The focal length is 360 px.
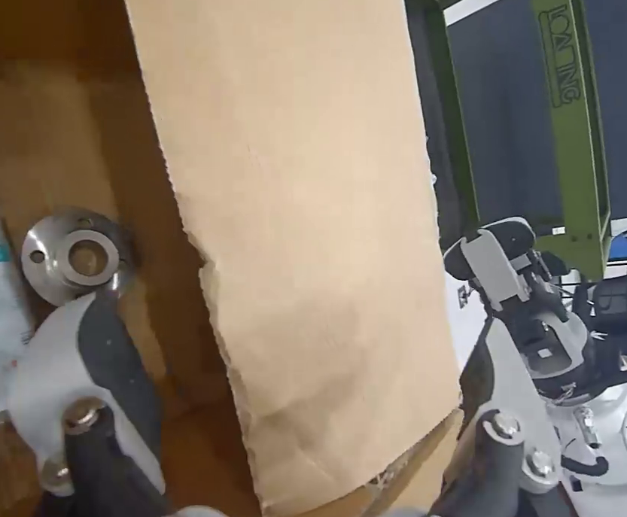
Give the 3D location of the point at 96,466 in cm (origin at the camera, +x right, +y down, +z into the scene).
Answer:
(-4.3, 4.1, 6.4)

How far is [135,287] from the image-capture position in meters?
0.220

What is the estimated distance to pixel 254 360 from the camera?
123mm

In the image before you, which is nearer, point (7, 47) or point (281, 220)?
point (281, 220)

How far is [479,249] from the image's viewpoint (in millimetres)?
238

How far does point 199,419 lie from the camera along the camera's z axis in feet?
0.718

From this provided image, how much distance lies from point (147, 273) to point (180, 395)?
8.4 centimetres

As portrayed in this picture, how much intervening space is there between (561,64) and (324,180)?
711 mm

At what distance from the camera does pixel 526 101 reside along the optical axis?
1148mm

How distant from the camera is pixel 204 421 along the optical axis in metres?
0.216

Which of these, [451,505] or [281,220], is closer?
[451,505]

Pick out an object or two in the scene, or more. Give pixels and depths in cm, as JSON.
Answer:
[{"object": "green metal rack", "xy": [568, 89], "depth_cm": 63.4}]

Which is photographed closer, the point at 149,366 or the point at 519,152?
the point at 149,366

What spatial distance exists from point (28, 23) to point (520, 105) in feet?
4.270

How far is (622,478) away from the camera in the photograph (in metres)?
0.284

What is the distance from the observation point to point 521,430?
0.076 metres

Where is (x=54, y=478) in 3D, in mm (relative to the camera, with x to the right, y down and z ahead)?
(-55, 46, 67)

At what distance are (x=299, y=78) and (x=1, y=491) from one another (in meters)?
0.235
